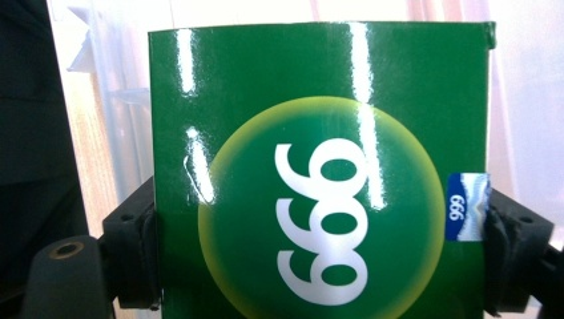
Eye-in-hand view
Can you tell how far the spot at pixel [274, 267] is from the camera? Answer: 2.6 inches
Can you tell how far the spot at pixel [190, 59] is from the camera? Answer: 2.5 inches
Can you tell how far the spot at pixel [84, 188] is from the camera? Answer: 7.1 inches
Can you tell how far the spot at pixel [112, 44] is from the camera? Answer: 7.2 inches
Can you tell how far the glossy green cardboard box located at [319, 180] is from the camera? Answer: 2.5 inches
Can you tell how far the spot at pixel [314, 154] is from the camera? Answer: 2.5 inches
